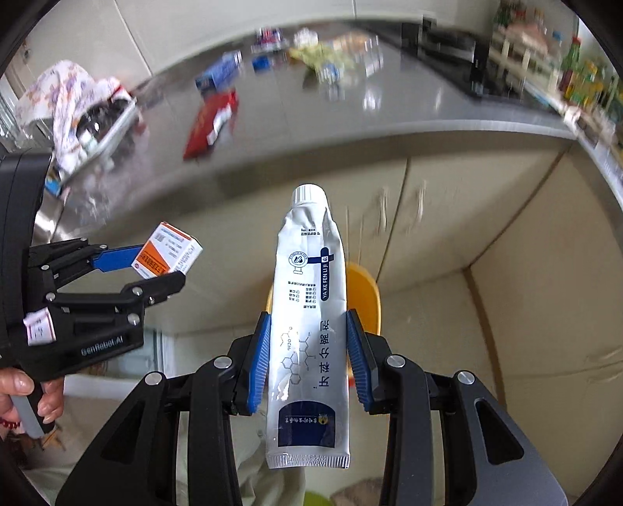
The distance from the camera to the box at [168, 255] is 16.5cm.
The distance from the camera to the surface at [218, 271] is 45.5cm.
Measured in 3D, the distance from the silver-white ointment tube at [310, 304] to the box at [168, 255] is 12.2cm.
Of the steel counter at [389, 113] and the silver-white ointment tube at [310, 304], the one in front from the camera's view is the silver-white ointment tube.
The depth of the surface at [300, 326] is 11.9cm.
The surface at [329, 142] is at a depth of 21.3cm.
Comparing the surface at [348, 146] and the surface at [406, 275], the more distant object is the surface at [406, 275].
